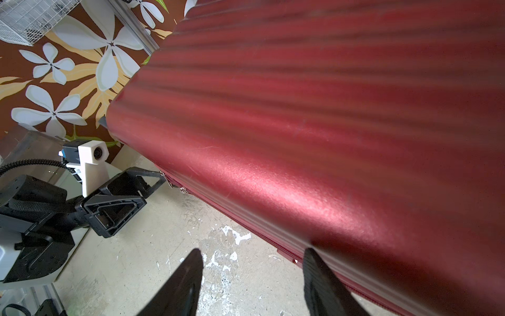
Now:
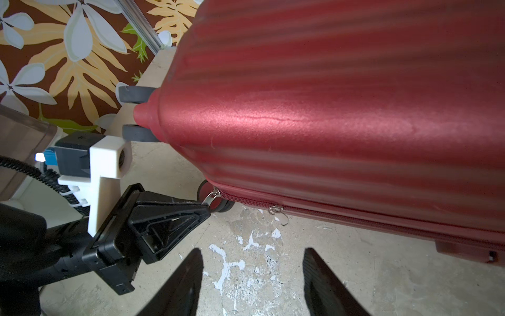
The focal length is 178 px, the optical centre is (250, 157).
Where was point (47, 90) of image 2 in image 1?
[81, 114]
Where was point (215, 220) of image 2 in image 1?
[188, 236]
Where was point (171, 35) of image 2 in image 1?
hidden
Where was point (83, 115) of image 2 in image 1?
[107, 133]
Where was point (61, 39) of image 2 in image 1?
[94, 75]
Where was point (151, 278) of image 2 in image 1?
[133, 279]
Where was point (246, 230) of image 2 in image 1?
[211, 249]
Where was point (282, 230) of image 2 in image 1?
[239, 254]
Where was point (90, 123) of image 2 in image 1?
[112, 139]
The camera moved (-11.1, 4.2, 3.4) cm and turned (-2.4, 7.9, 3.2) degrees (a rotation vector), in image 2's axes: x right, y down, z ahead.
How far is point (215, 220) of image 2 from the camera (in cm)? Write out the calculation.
Match in image 1: (188, 236)
Lens distortion: small, but non-square pixels can throw off triangulation
Depth by eye ≈ 33.5 cm
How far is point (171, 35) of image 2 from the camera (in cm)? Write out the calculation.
Match in image 1: hidden, so can't triangulate
Depth by eye ≈ 63.2 cm
